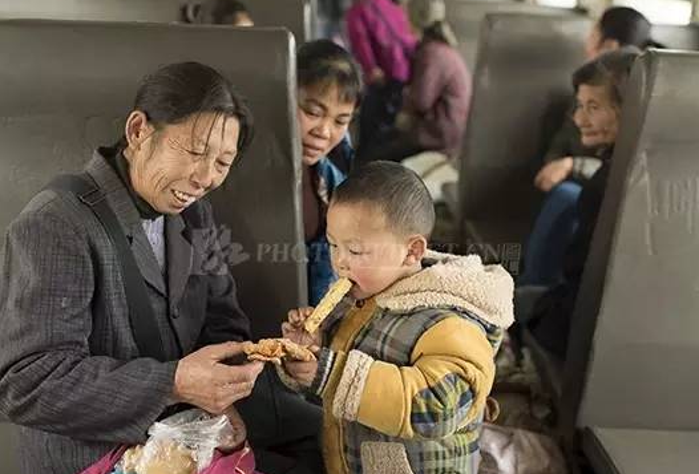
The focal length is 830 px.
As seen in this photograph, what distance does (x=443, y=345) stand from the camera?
3.97 ft

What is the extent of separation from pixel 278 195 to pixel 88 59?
1.41 ft

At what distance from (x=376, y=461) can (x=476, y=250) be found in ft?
1.39

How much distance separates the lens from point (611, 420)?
178 centimetres

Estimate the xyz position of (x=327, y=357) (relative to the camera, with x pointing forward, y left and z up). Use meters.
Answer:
(1.22, 0.03, -0.18)

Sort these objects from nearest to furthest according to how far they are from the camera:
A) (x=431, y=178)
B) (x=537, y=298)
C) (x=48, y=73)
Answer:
1. (x=48, y=73)
2. (x=537, y=298)
3. (x=431, y=178)

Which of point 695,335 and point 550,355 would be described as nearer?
point 695,335

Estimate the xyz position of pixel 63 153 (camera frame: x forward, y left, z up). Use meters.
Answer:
(1.59, 0.54, 0.16)

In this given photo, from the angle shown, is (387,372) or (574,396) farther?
(574,396)

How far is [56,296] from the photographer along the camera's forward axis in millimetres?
1207

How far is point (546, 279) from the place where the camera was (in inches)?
103

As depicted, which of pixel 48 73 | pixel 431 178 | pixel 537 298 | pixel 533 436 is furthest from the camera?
pixel 431 178

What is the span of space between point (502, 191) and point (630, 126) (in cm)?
142

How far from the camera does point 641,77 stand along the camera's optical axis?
5.05 feet

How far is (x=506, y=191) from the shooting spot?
3.02 metres

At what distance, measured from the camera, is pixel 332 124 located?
182 centimetres

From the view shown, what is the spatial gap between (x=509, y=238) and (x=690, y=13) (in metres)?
1.60

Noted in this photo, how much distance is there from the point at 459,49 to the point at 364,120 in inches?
38.1

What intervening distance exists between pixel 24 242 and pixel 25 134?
448mm

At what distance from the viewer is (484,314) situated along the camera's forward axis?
1273 millimetres

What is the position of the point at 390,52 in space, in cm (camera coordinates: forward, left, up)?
(533, -26, 118)

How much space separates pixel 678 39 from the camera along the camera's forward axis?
3.31 m

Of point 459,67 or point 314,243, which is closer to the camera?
point 314,243
